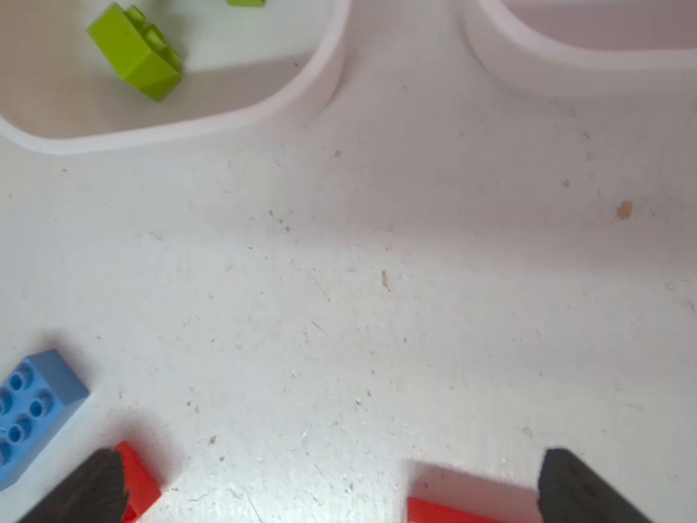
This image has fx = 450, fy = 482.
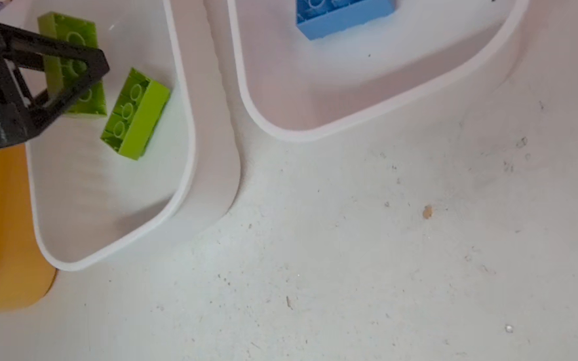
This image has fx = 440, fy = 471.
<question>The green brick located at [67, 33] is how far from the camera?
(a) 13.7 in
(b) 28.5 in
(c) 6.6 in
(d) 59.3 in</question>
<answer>(a) 13.7 in</answer>
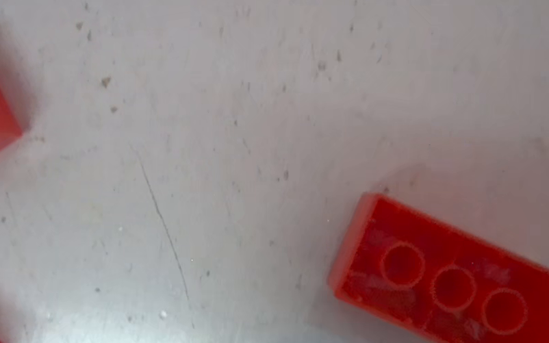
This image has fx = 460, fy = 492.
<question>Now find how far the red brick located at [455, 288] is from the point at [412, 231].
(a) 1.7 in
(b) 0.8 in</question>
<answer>(b) 0.8 in</answer>
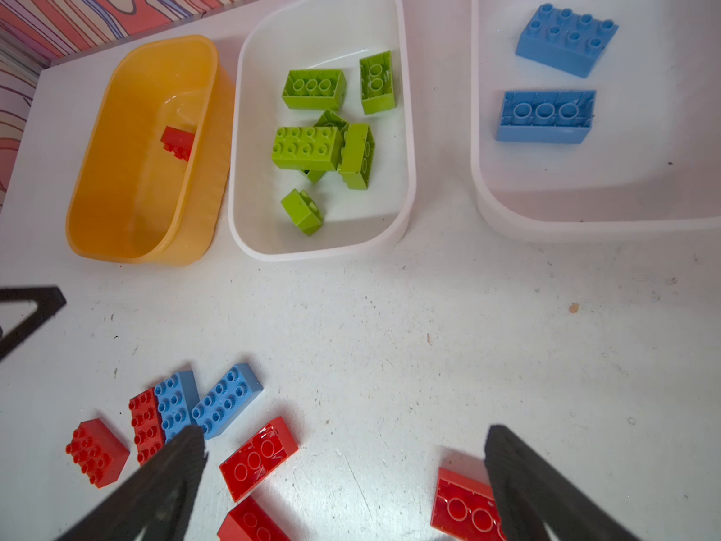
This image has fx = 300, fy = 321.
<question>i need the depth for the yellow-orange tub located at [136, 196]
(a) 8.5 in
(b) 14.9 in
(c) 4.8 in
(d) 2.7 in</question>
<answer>(b) 14.9 in</answer>
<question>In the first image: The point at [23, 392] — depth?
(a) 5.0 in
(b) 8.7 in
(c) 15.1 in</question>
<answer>(b) 8.7 in</answer>
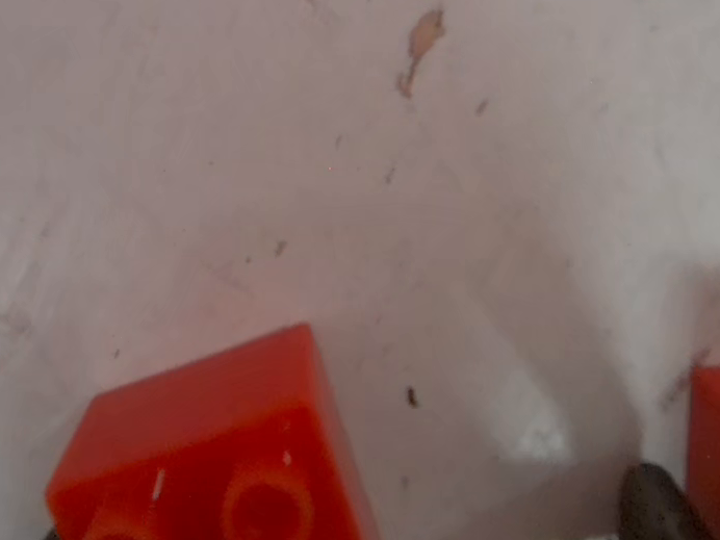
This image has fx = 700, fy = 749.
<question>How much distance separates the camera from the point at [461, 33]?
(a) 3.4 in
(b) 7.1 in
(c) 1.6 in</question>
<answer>(a) 3.4 in</answer>
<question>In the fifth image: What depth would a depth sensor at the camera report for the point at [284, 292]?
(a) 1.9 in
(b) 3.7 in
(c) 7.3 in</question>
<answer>(b) 3.7 in</answer>
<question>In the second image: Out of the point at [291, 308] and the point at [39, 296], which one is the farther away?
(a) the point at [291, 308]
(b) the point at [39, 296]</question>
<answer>(b) the point at [39, 296]</answer>
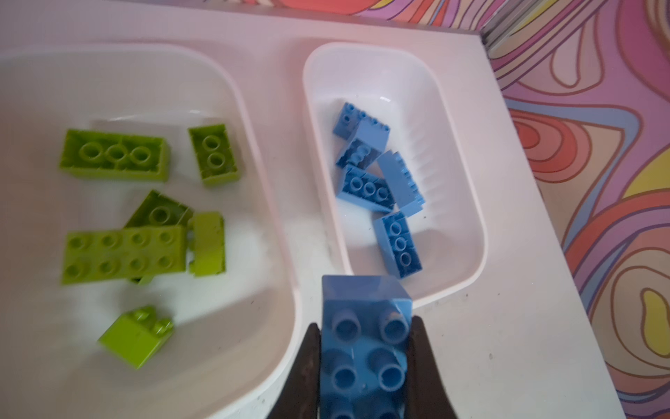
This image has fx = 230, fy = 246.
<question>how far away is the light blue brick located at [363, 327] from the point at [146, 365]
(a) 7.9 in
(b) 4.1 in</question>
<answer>(a) 7.9 in</answer>
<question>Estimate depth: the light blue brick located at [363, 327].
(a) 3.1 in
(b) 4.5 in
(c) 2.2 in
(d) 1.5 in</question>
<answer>(a) 3.1 in</answer>
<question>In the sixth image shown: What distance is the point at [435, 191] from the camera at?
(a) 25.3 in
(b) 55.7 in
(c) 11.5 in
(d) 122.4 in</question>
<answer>(c) 11.5 in</answer>
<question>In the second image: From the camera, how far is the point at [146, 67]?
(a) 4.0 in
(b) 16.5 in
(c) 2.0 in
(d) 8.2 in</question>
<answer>(b) 16.5 in</answer>
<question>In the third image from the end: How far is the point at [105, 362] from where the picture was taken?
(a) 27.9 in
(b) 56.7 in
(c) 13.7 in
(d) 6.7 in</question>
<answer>(c) 13.7 in</answer>
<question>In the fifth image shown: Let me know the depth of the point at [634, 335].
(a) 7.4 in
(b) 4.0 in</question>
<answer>(b) 4.0 in</answer>
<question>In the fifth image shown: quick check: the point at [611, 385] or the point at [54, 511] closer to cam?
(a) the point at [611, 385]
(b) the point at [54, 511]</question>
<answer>(b) the point at [54, 511]</answer>
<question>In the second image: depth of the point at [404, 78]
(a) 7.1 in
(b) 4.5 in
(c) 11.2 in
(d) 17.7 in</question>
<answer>(c) 11.2 in</answer>
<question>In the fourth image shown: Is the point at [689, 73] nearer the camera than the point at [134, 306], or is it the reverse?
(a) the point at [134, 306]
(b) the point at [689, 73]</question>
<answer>(b) the point at [689, 73]</answer>
